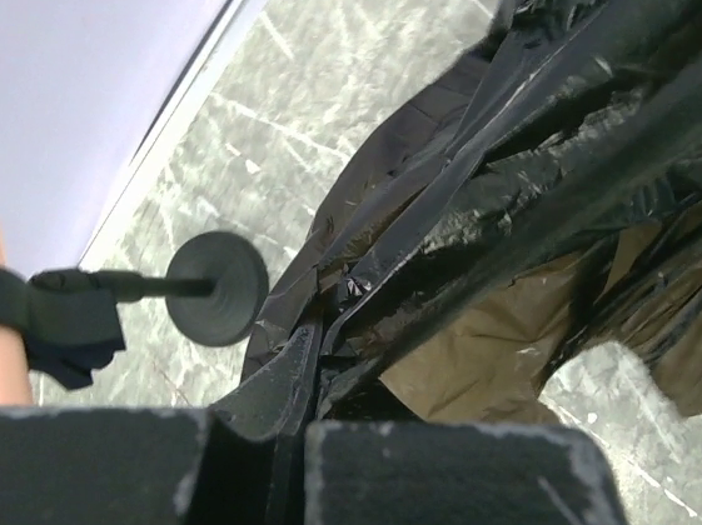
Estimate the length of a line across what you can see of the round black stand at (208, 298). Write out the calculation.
Physical span ≈ 10.7 cm
Edge pixels: (190, 338), (238, 236)
Span in pixels = √((238 - 190)² + (338 - 236)²) = 113 px
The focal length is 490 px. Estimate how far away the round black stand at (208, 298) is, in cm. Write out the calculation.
Distance = focal length · physical span / span in pixels = 490 · 10.7 / 113 = 46.4 cm
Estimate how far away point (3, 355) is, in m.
0.231
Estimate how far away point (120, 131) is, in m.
0.505
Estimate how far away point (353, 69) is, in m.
0.439
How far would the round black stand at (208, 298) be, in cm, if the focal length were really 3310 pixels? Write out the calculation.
Distance = focal length · physical span / span in pixels = 3310 · 10.7 / 113 = 313.4 cm
